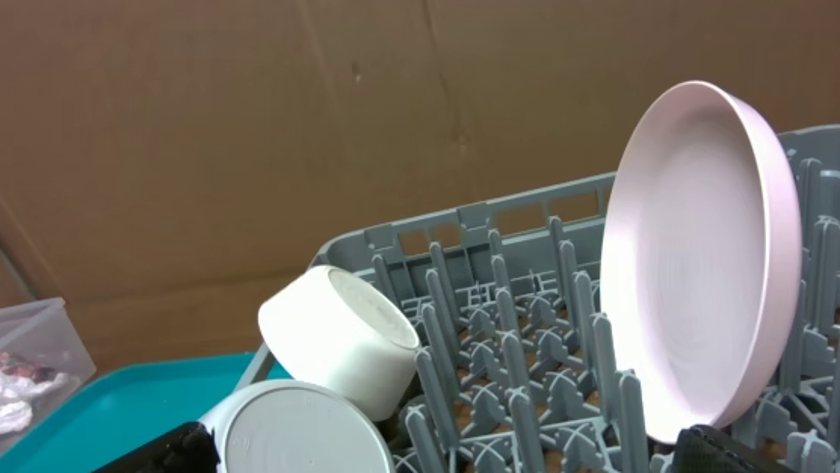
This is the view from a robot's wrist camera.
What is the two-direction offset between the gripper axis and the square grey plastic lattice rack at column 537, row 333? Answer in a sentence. The in-plane displacement from the gripper axis to the square grey plastic lattice rack at column 537, row 333 amounts to 0.07 m to the right and 0.14 m down.
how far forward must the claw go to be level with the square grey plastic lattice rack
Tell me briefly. 0.26 m along the approach axis.
